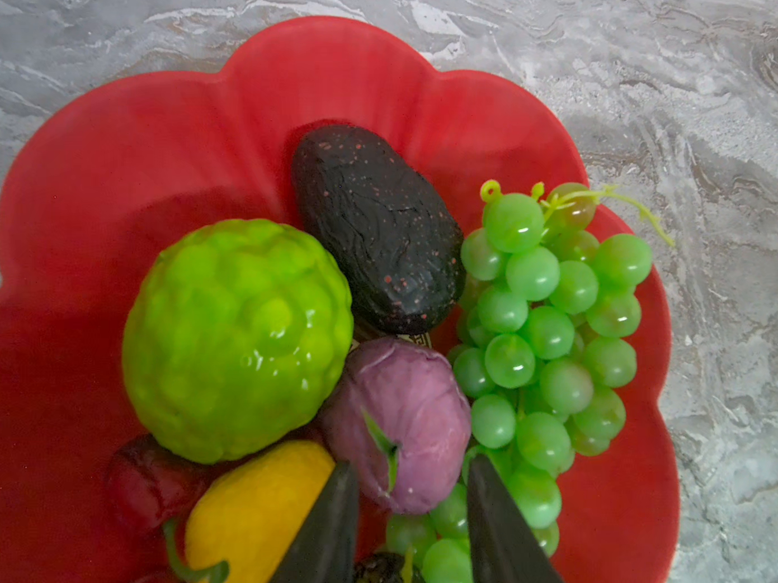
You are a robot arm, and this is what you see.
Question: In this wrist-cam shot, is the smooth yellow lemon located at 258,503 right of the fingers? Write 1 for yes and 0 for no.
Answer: 0

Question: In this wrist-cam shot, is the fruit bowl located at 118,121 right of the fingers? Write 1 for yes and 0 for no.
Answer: 0

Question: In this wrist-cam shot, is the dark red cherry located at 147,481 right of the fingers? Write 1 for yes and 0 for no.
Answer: 0

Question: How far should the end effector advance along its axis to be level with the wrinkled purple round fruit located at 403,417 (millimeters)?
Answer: 26

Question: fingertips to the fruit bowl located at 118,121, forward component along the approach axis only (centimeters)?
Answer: 7.1

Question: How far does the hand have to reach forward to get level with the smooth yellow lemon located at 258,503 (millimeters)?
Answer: 9

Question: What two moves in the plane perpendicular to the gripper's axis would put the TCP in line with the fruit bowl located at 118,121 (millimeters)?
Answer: left by 95 and up by 71

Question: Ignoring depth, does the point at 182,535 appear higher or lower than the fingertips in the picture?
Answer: lower

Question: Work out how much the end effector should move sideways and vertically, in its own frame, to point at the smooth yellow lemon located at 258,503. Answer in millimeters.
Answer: left by 44 and down by 22

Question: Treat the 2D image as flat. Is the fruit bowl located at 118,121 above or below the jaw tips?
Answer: above

